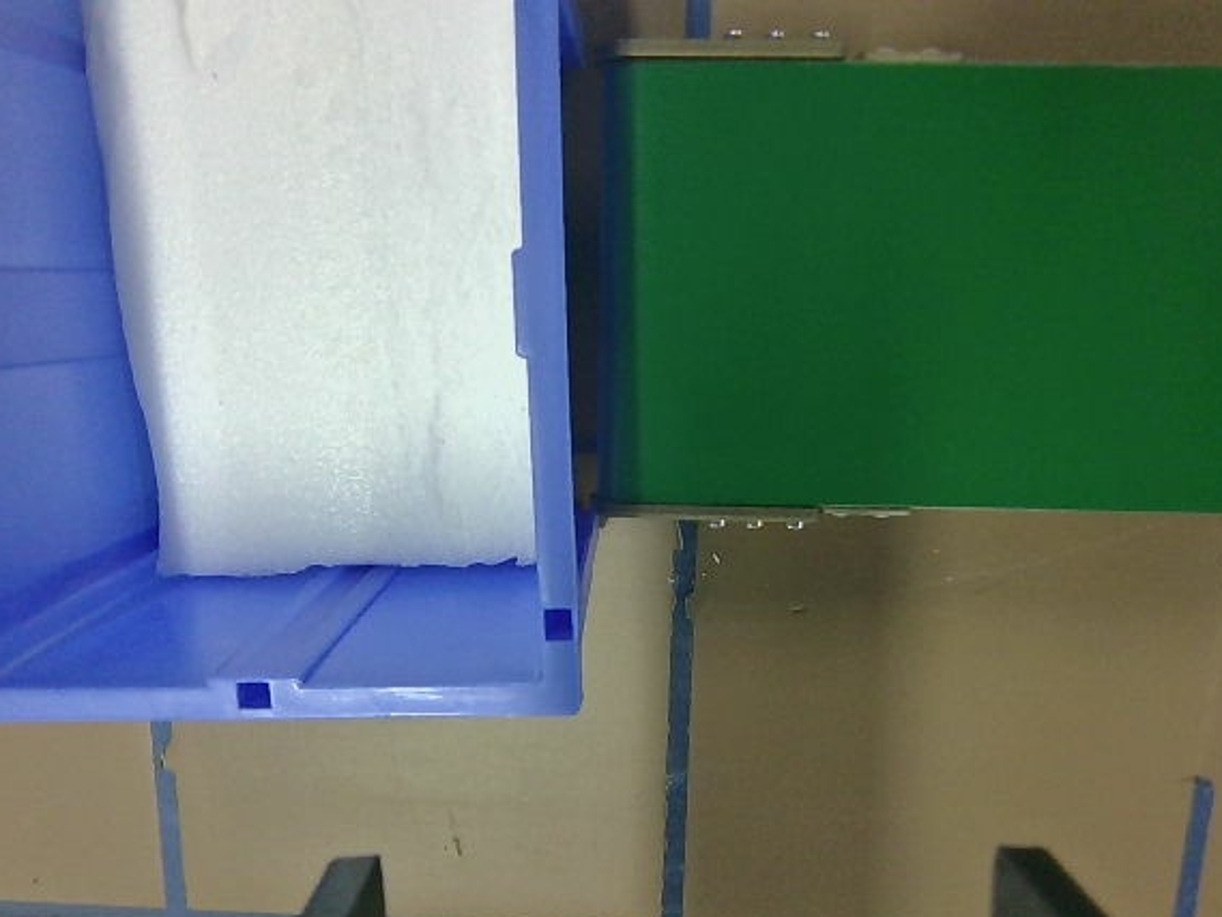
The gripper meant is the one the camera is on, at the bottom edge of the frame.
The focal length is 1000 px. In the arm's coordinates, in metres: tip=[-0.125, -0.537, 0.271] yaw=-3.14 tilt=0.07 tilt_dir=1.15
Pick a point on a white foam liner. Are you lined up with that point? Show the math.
White foam liner: pixel (321, 282)
Where the gripper would land: (654, 537)
Gap right in the image ≈ -0.127 m
Gap up in the image ≈ 0.109 m
Image right, in the arm's axes = (cos(yaw), sin(yaw)) = (cos(-3.14), sin(-3.14)) = (-1.000, -0.002)
Image up, in the arm's axes = (-sin(yaw), cos(yaw)) = (0.002, -1.000)
Move = gap right * image right + gap up * image up = -0.127 * (-1.000, -0.002) + 0.109 * (0.002, -1.000) = (0.127, -0.109) m
Target = tip + move = (-0.125, -0.537) + (0.127, -0.109) = (0.002, -0.646) m
Length of the move = sqrt(0.127^2 + (-0.109)^2) = 0.167 m
Lined up (within 0.02 m)? 0.167 >= 0.02, so no
